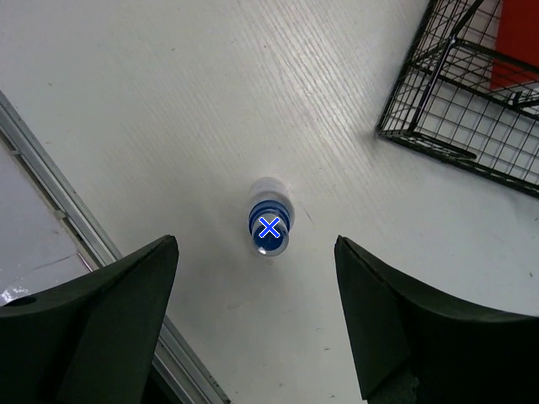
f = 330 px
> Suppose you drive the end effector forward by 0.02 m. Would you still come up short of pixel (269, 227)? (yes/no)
no
